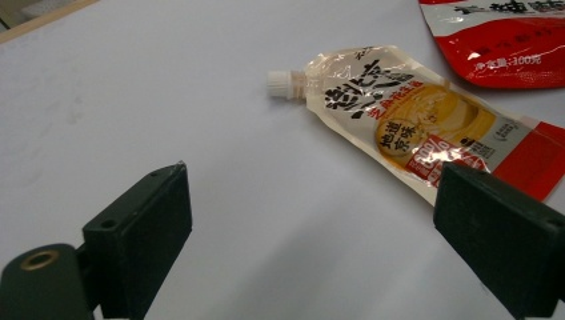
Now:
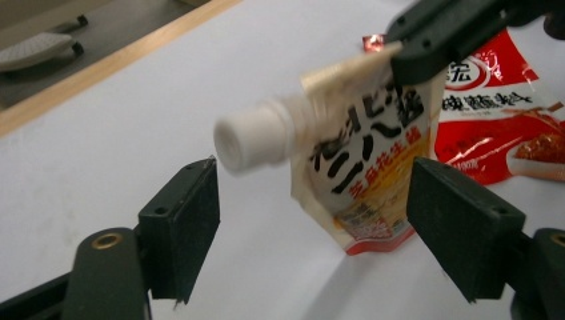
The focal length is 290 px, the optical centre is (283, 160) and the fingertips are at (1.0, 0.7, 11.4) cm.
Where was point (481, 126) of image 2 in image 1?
[551, 21]
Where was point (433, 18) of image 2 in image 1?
out of view
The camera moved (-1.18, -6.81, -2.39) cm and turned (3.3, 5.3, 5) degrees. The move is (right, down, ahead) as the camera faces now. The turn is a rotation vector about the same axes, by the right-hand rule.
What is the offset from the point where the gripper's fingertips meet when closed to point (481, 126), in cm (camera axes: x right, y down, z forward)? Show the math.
Same point in image 1: (551, 21)
Lens distortion: small
Corrected for the turn = (551, 21) rotated by (-3.3, -5.3, -5) degrees = (488, 31)
Shift in y = 31 - 126 = -95 px
Pixels from centre = 31 - 160 = -129 px
Depth = (focal length × move down - pixels from centre × move ahead) / shift = (290 × (-6.81) - (-129) × (-2.39)) / (-95) = (-1974.9 - 308.31) / (-95) = -2283.21 / (-95) = 24.0 cm
Right of the camera ≈ 16.6 cm
Down from the camera ≈ -2.8 cm
From the fingertips = (right, down, depth) - fingertips = (16.6, -2.8, 24.0) - (1.0, 0.7, 11.4) = (15.6, -3.5, 12.6) cm
Between the fingers? no
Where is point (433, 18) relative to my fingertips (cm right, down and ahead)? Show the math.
Same point in image 1: out of view, so can't triangulate
Estimated depth ≈ 10.4 cm
Right of the camera = (x - centre x) × depth / focal length = (433 - 283) × 10.4 / 290 = 5.4 cm
Down from the camera = (y - centre y) × depth / focal length = (18 - 160) × 10.4 / 290 = -5.1 cm
From the fingertips = (right, down, depth) - fingertips = (5.4, -5.1, 10.4) - (1.0, 0.7, 11.4) = (4.4, -5.8, -1.0) cm
Between the fingers? no
